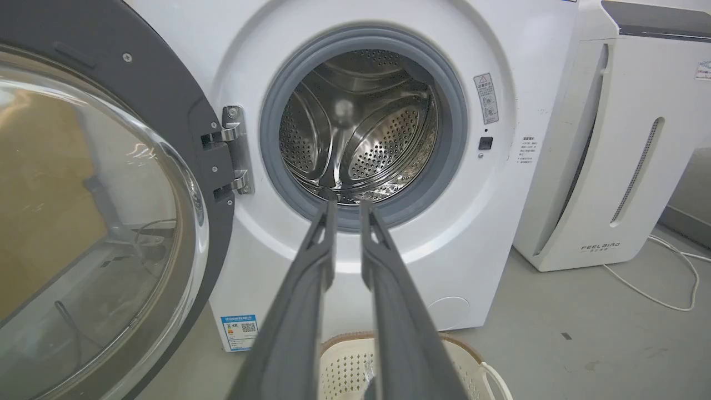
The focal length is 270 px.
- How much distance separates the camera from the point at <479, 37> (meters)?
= 0.39
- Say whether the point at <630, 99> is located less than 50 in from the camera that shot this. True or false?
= True
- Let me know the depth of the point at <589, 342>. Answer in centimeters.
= 63
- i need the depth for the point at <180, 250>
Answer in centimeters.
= 32
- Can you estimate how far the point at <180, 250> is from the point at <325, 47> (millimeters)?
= 325
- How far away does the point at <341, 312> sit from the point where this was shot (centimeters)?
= 57
